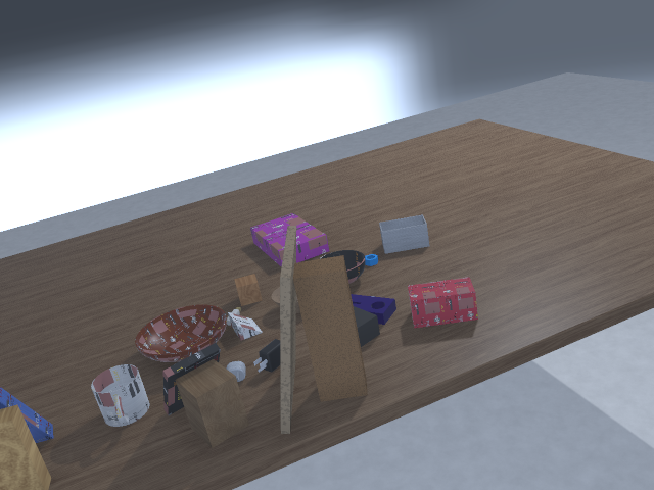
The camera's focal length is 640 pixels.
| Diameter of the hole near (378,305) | 2.6cm |
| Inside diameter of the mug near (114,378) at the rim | 6.8cm |
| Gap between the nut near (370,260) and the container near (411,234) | 3.3cm |
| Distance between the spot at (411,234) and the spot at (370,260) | 10.6cm |
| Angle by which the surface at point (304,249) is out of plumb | 1 degree |
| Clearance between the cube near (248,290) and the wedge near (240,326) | 6.0cm |
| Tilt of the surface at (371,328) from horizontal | 90 degrees |
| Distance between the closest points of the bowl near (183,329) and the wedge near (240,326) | 1.1cm |
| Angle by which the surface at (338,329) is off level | 90 degrees |
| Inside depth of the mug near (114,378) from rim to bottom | 5.9cm |
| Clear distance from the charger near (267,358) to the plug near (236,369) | 1.7cm |
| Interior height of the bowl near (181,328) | 3.8cm |
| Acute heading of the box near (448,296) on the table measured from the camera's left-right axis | 2 degrees |
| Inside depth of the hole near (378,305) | 1.2cm |
